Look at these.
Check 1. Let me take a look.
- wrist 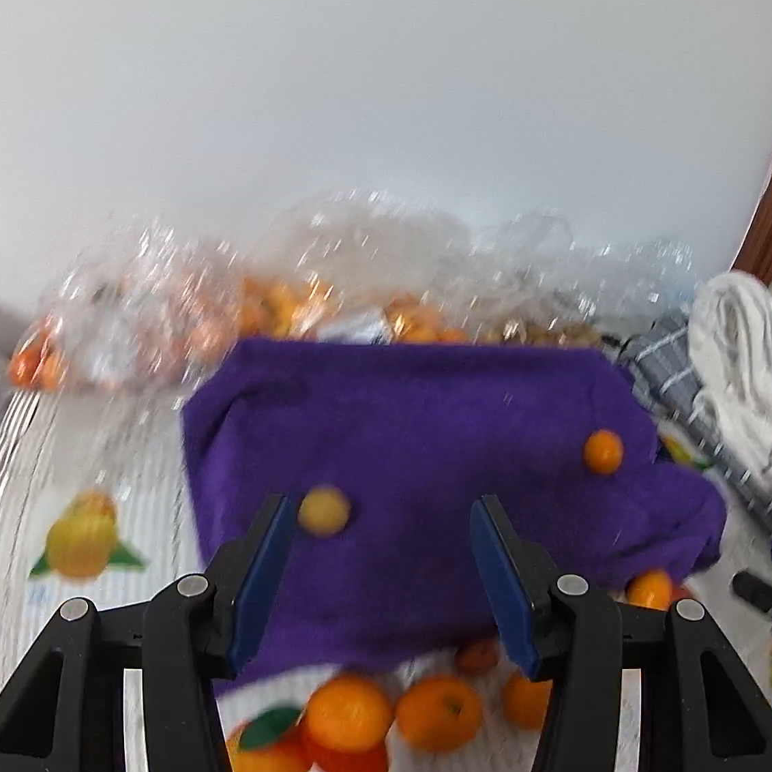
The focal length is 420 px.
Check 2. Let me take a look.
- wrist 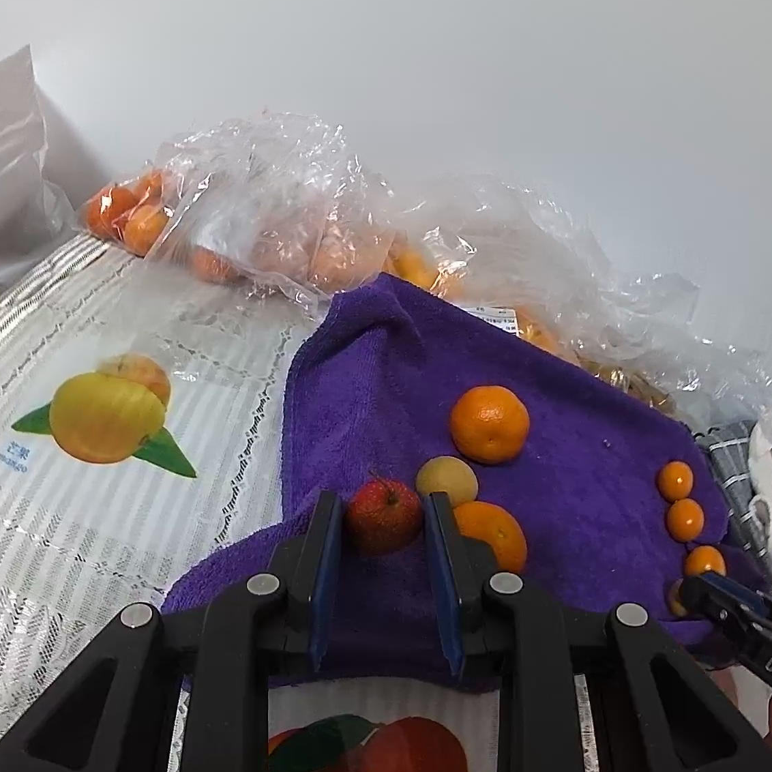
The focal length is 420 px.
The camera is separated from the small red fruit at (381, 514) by 4.3 inches.
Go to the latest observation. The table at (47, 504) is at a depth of 4.6 inches.
